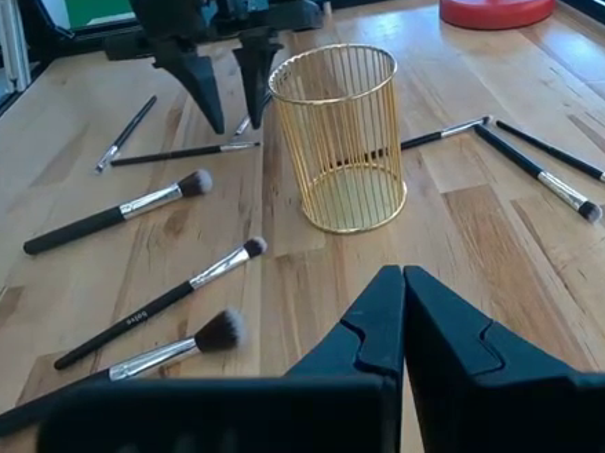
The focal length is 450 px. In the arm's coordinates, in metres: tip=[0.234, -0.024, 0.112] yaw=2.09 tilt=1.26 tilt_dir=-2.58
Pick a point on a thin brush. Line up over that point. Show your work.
Thin brush: pixel (254, 247)
Where the gripper would land: below the picture
Offset right in the picture ≈ -0.102 m
Offset up in the picture ≈ 0.148 m
Picture right, in the arm's axes = (cos(yaw), sin(yaw)) = (cos(2.09), sin(2.09)) = (-0.496, 0.868)
Picture up, in the arm's axes = (-sin(yaw), cos(yaw)) = (-0.868, -0.496)
Move = offset right × picture right + offset up × picture up = -0.102 × (-0.496, 0.868) + 0.148 × (-0.868, -0.496) = (-0.078, -0.162) m
Goal = tip + move = (0.234, -0.024) + (-0.078, -0.162) = (0.156, -0.186) m
Distance to move = √((-0.078)² + (-0.162)²) = 0.180 m
Lined up to begin with (within 0.02 m)? 0.180 ≥ 0.02, so no
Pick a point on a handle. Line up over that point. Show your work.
Handle: pixel (181, 292)
Where the gripper would land: below the picture
Offset right in the picture ≈ -0.143 m
Offset up in the picture ≈ 0.113 m
Picture right, in the arm's axes = (cos(yaw), sin(yaw)) = (cos(2.09), sin(2.09)) = (-0.496, 0.868)
Picture up, in the arm's axes = (-sin(yaw), cos(yaw)) = (-0.868, -0.496)
Move = offset right × picture right + offset up × picture up = -0.143 × (-0.496, 0.868) + 0.113 × (-0.868, -0.496) = (-0.027, -0.180) m
Goal = tip + move = (0.234, -0.024) + (-0.027, -0.180) = (0.207, -0.204) m
Distance to move = √((-0.027)² + (-0.180)²) = 0.182 m
Lined up to begin with (within 0.02 m)? 0.182 ≥ 0.02, so no
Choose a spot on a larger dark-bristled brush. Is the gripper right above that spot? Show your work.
Larger dark-bristled brush: pixel (196, 183)
Where the gripper would land: below the picture
Offset right in the picture ≈ -0.163 m
Offset up in the picture ≈ 0.222 m
Picture right, in the arm's axes = (cos(yaw), sin(yaw)) = (cos(2.09), sin(2.09)) = (-0.496, 0.868)
Picture up, in the arm's axes = (-sin(yaw), cos(yaw)) = (-0.868, -0.496)
Move = offset right × picture right + offset up × picture up = -0.163 × (-0.496, 0.868) + 0.222 × (-0.868, -0.496) = (-0.112, -0.252) m
Goal = tip + move = (0.234, -0.024) + (-0.112, -0.252) = (0.122, -0.276) m
Distance to move = √((-0.112)² + (-0.252)²) = 0.276 m
Lined up (within 0.02 m)? 0.276 ≥ 0.02, so no
